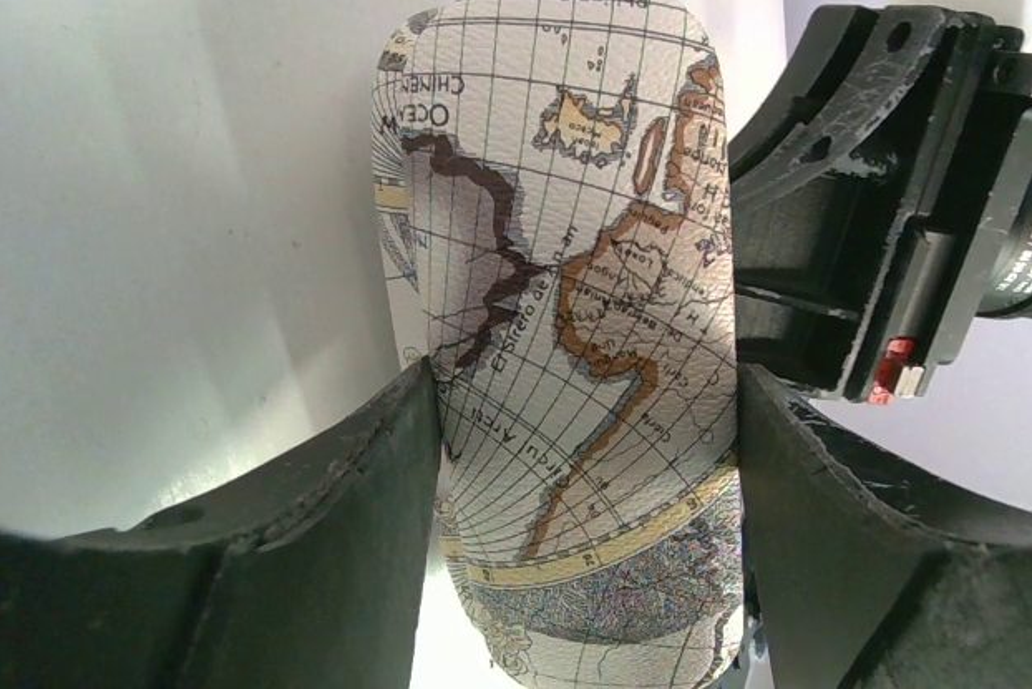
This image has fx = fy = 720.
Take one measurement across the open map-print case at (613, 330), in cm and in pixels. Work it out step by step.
True size ~ 6.7 cm
Endpoints: (395, 340), (734, 326)
Apparent size = sqrt((734 - 395)**2 + (340 - 326)**2) = 339 px
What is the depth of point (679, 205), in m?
0.123
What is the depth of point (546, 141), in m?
0.119
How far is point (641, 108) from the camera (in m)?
0.120
